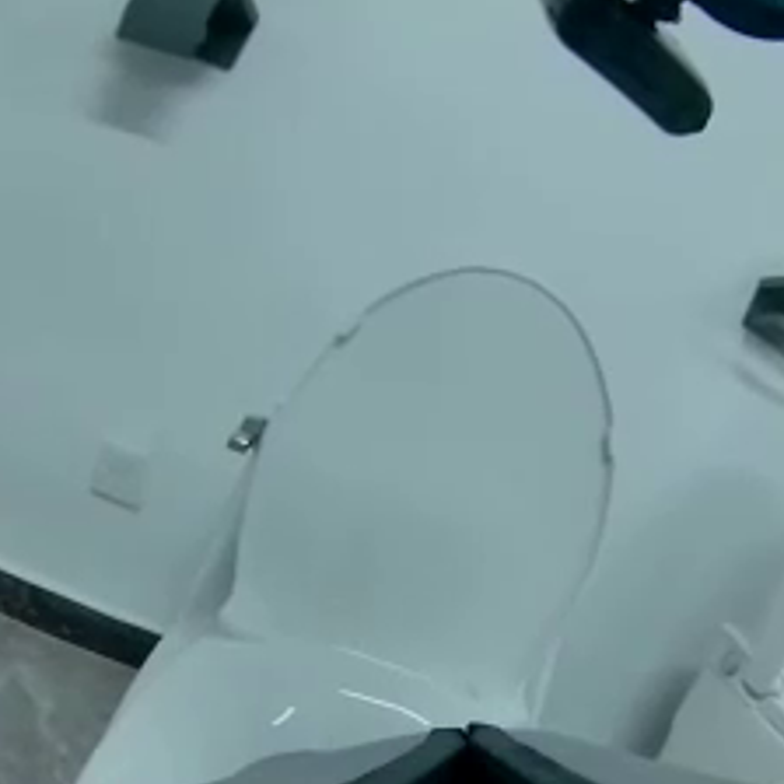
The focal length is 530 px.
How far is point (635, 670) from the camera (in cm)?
100.8
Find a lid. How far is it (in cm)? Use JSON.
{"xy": [425, 502], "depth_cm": 50.7}
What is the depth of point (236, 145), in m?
0.68
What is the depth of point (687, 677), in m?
1.04
